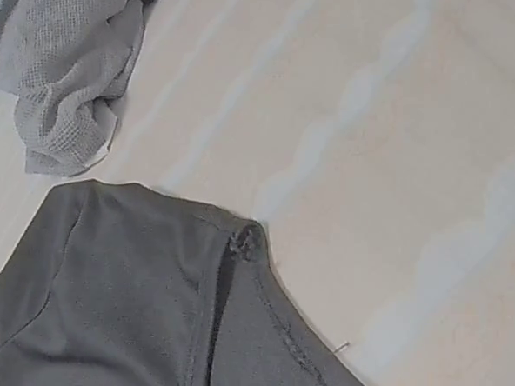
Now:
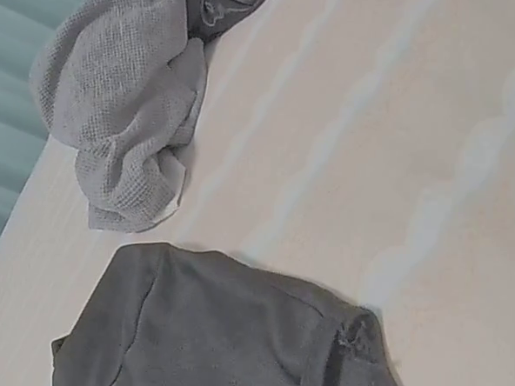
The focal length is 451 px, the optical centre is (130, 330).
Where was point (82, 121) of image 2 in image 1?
[22, 69]
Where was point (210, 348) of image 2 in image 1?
[126, 266]
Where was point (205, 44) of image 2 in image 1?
[144, 5]
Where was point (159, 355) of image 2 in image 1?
[82, 277]
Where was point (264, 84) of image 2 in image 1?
[191, 41]
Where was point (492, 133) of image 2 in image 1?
[370, 76]
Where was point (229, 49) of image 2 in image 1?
[165, 10]
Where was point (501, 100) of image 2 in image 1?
[381, 49]
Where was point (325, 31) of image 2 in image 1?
out of view
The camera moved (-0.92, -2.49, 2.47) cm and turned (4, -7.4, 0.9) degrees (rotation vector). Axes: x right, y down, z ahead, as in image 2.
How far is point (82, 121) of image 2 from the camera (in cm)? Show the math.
Match in image 1: (22, 69)
Lens distortion: too large to triangulate
Depth ≈ 31.1 cm
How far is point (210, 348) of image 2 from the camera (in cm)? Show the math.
Match in image 1: (126, 266)
Lens distortion: small
Without the rotation = (126, 266) rotated by (-4, 7.4, -0.9) degrees = (184, 297)
Parallax in y = 297 - 348 = -51 px
Pixels from centre = 297 - 330 = -33 px
Depth = (focal length * move down - pixels from centre * move ahead) / parallax = (451 * (-2.49) - (-33) * 2.47) / (-51) = (-1122.99 - (-81.51)) / (-51) = -1041.48 / (-51) = 20.4 cm
